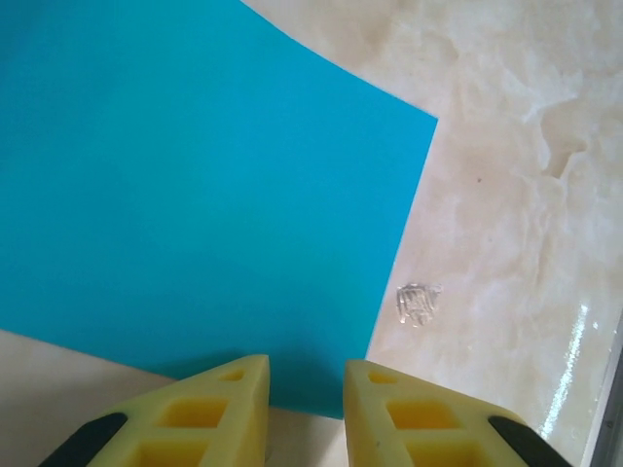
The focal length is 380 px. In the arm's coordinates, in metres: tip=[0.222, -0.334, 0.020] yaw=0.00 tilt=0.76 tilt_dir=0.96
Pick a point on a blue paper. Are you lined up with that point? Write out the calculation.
Blue paper: at (208, 185)
Spot straight below the gripper: (295, 371)
Gap right in the image ≈ -0.024 m
Gap up in the image ≈ 0.047 m
Image right, in the arm's axes = (cos(yaw), sin(yaw)) = (cos(0.00), sin(0.00)) = (1.000, 0.000)
Image up, in the arm's axes = (-sin(yaw), cos(yaw)) = (0.000, 1.000)
Move = gap right × image right + gap up × image up = -0.024 × (1.000, 0.000) + 0.047 × (0.000, 1.000) = (-0.024, 0.047) m
Goal = tip + move = (0.222, -0.334) + (-0.024, 0.047) = (0.198, -0.287) m
Length of the move = √((-0.024)² + 0.047²) = 0.053 m
Lined up (within 0.02 m)? 0.053 ≥ 0.02, so no
